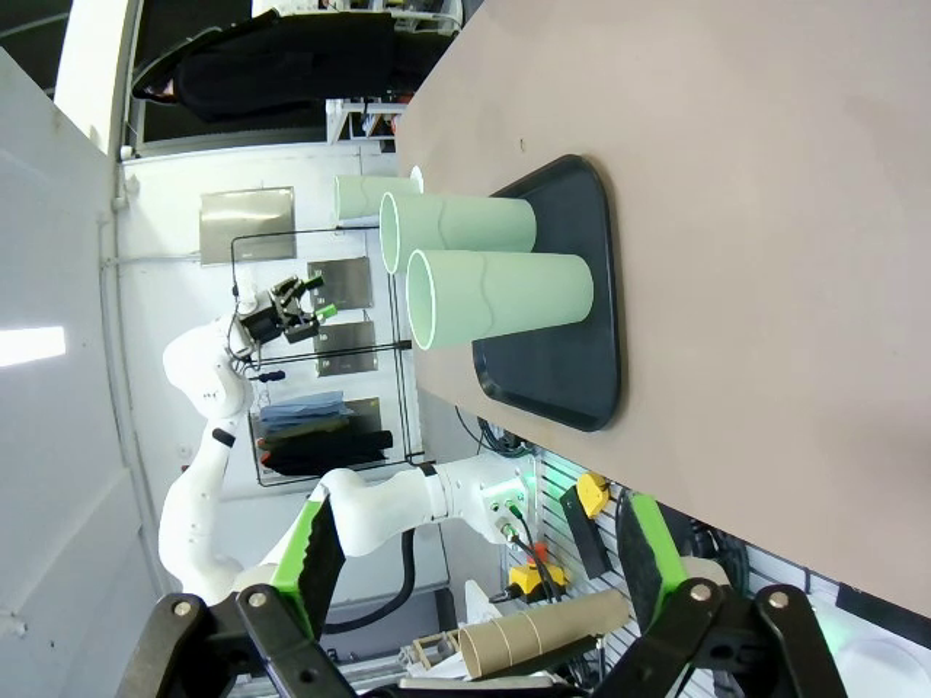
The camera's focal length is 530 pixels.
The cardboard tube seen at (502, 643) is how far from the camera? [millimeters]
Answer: 648
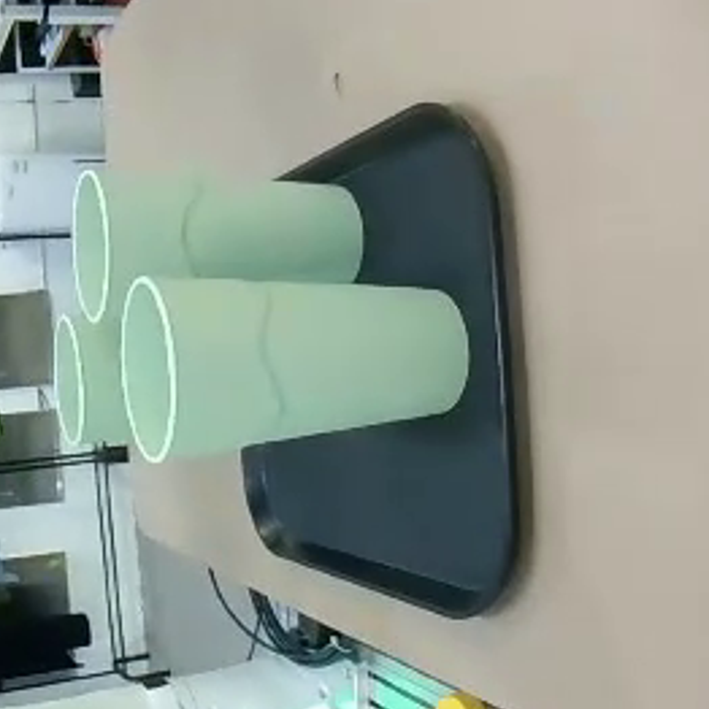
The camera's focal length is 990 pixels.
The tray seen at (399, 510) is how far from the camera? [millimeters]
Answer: 562
